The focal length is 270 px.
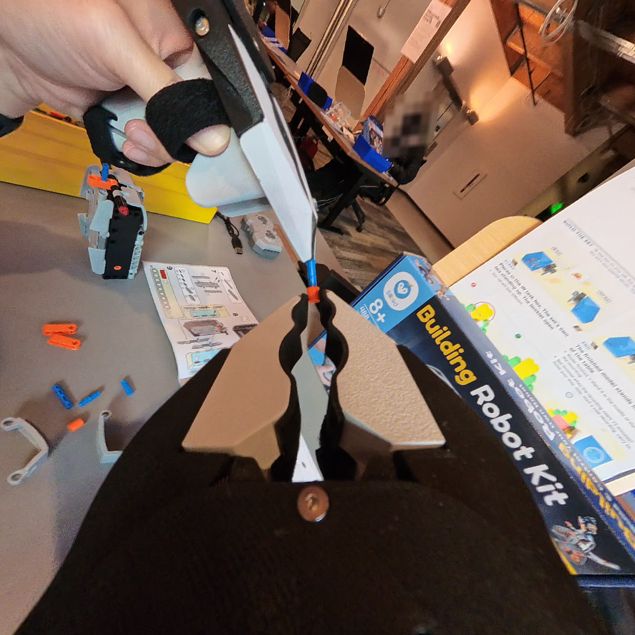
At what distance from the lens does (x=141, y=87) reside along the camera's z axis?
0.394 ft

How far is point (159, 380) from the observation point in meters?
0.287

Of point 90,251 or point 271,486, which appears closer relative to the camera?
point 271,486

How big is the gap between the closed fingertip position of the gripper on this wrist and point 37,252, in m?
0.339

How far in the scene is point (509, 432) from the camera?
0.792 feet

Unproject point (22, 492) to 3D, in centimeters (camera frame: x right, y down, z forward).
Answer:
(-21.0, 12.5, 19.0)

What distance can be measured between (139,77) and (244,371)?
140mm

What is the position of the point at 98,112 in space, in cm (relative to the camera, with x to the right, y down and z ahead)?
(-12.4, -11.6, 15.1)

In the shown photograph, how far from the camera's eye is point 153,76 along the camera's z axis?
0.387 ft

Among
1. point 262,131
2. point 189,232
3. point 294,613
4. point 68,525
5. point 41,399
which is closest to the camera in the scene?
point 294,613

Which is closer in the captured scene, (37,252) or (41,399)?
(41,399)

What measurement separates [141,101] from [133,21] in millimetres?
34

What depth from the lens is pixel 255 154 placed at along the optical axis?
0.398ft

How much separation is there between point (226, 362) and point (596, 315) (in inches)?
17.01

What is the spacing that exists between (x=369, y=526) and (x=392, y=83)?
3.857m

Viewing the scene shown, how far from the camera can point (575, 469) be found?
222mm

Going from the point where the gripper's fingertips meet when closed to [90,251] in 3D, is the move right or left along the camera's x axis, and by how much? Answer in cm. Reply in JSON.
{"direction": "left", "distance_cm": 23.7}

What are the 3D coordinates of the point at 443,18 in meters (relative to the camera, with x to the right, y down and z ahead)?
(1.169, -2.772, 2.469)

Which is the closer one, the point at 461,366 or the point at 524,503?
the point at 524,503

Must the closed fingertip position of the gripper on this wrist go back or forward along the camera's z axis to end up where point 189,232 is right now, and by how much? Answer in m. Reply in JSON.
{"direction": "forward", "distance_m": 0.299}

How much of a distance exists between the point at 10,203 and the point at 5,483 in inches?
11.92

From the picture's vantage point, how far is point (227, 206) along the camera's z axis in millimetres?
168

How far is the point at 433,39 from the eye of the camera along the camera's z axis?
8.456 feet

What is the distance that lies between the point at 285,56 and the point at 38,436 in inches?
159.40

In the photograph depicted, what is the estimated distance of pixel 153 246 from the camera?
15.31 inches

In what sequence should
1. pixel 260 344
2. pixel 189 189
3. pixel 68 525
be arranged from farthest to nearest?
1. pixel 68 525
2. pixel 189 189
3. pixel 260 344

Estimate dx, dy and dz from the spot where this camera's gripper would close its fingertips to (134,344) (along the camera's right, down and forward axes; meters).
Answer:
(-0.200, 0.043, 0.141)
